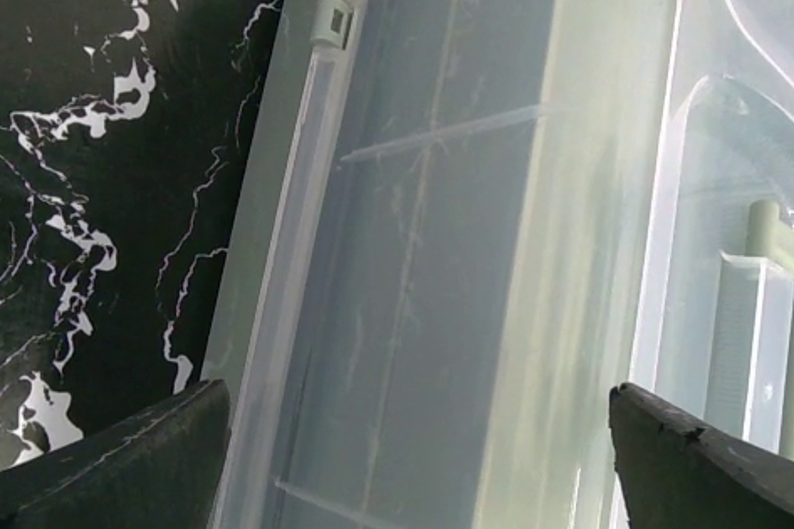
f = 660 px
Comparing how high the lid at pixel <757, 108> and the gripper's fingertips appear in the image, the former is higher.
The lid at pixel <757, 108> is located 169mm from the end effector's fingertips.
